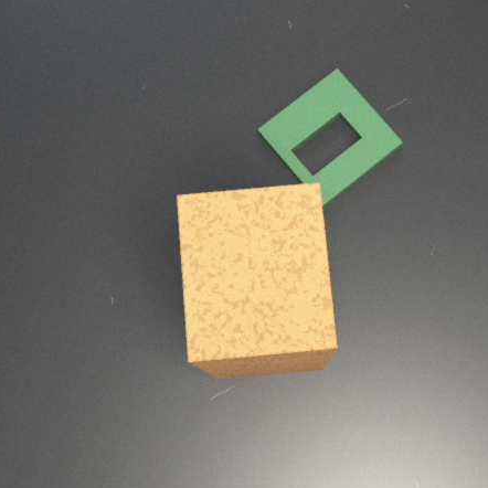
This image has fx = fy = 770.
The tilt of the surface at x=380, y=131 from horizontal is 0 deg.
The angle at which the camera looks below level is 77 deg.
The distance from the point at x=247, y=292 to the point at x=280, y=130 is 23.6 cm.
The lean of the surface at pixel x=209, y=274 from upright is 90 deg.
